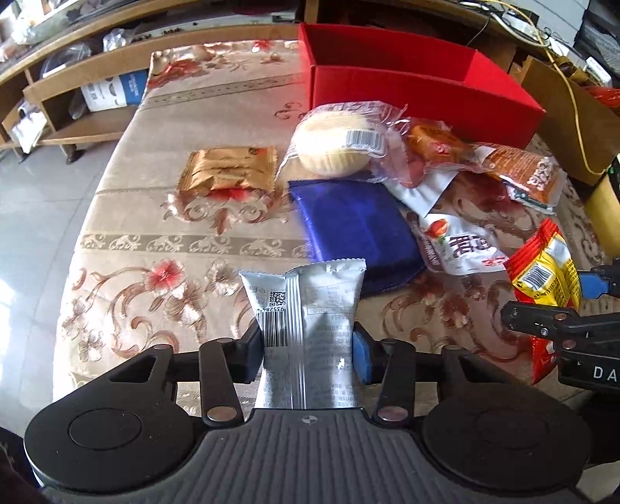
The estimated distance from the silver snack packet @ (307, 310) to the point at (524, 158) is 26.1 centimeters.
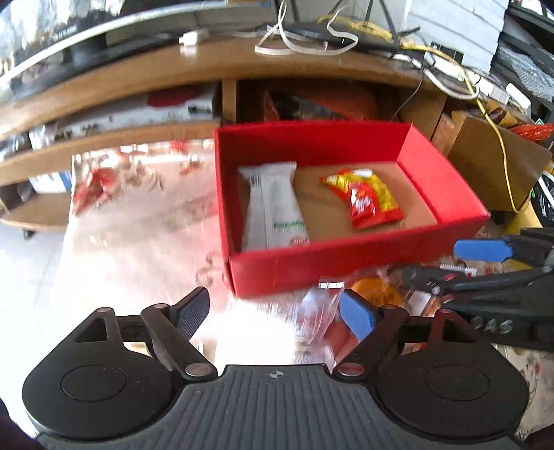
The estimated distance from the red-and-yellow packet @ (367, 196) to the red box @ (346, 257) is 11.3 centimeters.
